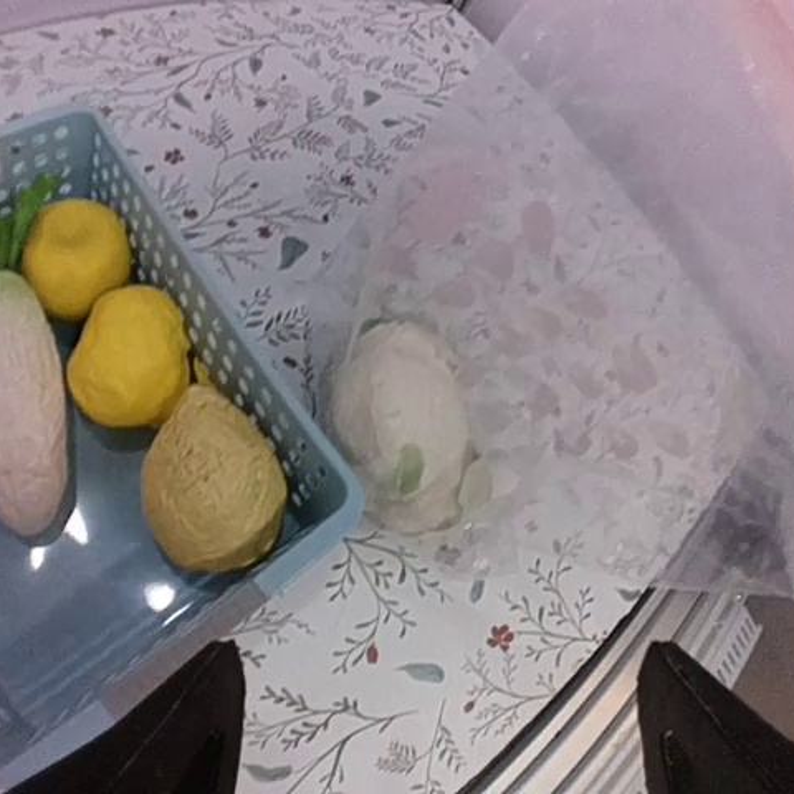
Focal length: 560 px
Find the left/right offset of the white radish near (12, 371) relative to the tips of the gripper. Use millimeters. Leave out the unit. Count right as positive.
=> -201
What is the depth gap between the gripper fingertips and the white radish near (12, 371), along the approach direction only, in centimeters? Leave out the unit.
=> 13.2
